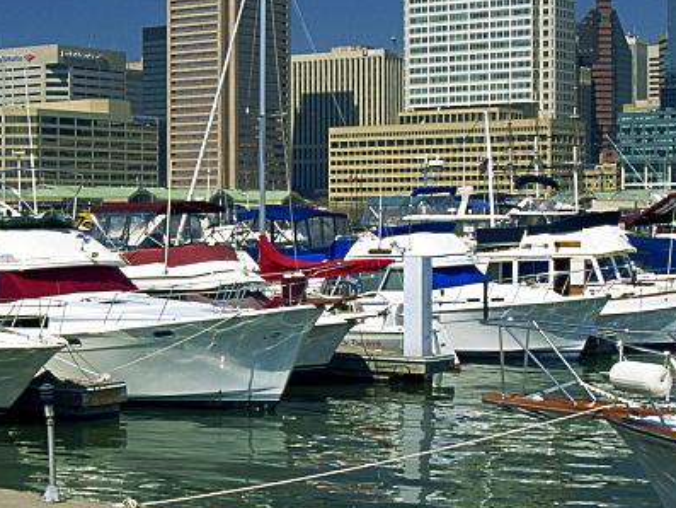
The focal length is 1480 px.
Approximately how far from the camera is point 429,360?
30.7 m

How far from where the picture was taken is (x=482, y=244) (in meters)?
45.6

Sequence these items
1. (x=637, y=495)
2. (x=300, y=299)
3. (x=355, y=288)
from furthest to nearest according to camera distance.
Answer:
(x=355, y=288), (x=300, y=299), (x=637, y=495)

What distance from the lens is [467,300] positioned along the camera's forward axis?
3523 centimetres

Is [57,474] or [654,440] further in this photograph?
[57,474]

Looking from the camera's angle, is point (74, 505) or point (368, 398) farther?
point (368, 398)

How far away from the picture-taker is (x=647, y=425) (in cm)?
1270

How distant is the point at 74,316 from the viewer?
86.6ft

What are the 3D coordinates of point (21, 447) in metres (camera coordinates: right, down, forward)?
(-4.79, 2.93, 22.01)

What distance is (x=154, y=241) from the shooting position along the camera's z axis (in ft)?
148

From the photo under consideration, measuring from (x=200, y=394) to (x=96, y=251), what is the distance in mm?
4060

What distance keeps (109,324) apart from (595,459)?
31.5ft

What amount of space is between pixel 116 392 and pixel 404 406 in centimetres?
536

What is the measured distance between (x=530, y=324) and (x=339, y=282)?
78.0 feet

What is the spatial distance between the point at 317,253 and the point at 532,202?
30474 millimetres

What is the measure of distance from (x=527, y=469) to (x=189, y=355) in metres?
8.27

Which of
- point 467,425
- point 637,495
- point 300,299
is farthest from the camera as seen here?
point 300,299

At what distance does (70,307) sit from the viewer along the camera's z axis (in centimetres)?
2663

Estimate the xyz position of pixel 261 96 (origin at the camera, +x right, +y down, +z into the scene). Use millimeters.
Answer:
(-2081, -4251, 39948)

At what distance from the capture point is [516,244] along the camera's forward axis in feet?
144

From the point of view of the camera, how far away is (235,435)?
23.6 metres

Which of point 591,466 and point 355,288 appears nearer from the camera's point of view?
point 591,466

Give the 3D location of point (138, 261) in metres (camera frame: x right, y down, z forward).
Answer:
(-4.66, 0.18, 34.30)
